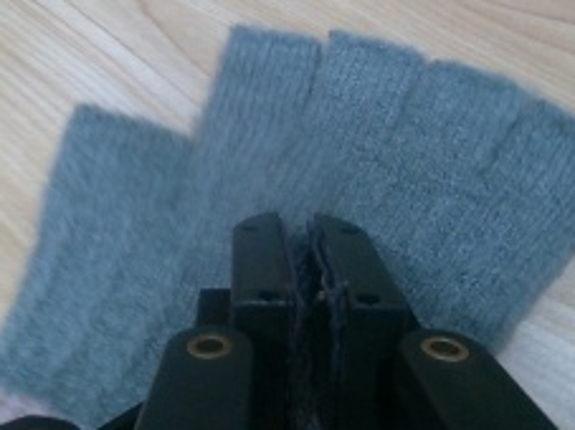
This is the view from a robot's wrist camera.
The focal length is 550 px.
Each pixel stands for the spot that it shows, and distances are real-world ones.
Give me the direct distance from pixel (x=163, y=107) to pixel (x=515, y=403).
~0.108 m.
How far does pixel (x=44, y=64) sit from pixel (x=246, y=355)?
~0.111 m.
Give me the range from the camera to pixel (x=163, y=107).
~0.139 m.
I want to know how far pixel (x=44, y=64) is from the camera.
~0.142 m.
Tell me the distance from the viewpoint to pixel (x=487, y=173).
~0.108 m.
What's the 3D distance pixel (x=312, y=11) to pixel (x=487, y=173)?
~0.073 m.
How far back from the lens is pixel (x=300, y=21)?
~0.153 m.
